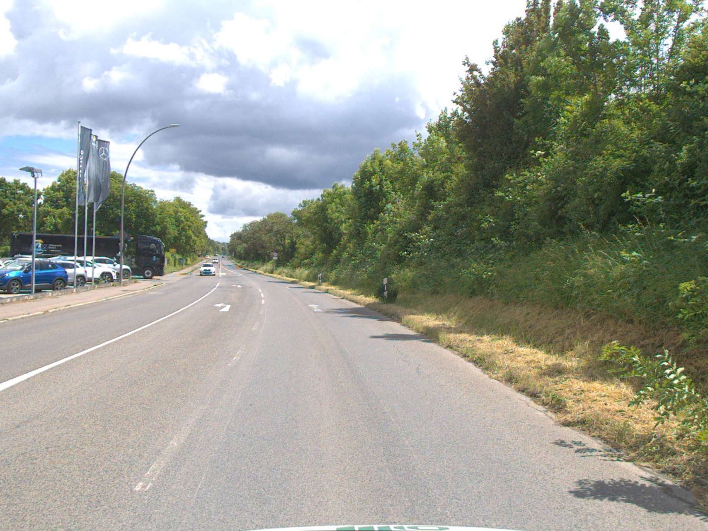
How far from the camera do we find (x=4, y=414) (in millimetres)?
7229

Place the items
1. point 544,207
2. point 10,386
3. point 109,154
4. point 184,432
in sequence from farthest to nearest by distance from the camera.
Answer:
point 109,154 → point 544,207 → point 10,386 → point 184,432

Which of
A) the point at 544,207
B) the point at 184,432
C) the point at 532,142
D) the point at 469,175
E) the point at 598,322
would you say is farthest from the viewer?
the point at 469,175

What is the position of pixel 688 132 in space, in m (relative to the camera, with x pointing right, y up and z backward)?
(5.86, 2.22, -12.48)

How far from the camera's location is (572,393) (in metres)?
7.72

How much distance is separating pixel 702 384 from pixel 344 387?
4.57 meters

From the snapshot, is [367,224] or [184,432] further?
[367,224]

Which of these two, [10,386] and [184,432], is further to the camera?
[10,386]

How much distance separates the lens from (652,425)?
629 cm

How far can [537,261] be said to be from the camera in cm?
1513

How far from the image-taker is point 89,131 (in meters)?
42.2

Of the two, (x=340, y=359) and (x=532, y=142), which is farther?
(x=532, y=142)

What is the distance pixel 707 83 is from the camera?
13.2m

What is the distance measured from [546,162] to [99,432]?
1421cm

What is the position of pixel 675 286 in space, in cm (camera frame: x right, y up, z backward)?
(411, -25, -914)

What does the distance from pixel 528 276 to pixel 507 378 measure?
19.7ft

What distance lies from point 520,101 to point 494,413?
16.3 metres

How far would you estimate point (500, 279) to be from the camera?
1712 centimetres

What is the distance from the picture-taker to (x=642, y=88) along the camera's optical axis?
50.8 ft

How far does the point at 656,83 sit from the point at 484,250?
6991mm

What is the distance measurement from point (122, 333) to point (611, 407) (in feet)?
38.4

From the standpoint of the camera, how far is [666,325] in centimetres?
941

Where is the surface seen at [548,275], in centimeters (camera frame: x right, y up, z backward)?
(377, -19, -1381)
